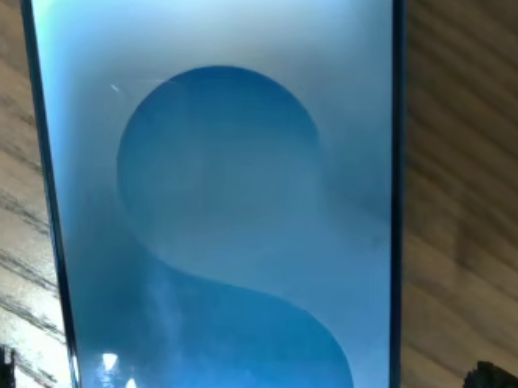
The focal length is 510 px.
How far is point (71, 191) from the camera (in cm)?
11.1
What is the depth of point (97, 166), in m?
0.11
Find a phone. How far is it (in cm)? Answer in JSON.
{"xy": [216, 41], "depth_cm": 10.6}
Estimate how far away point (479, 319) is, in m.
0.12
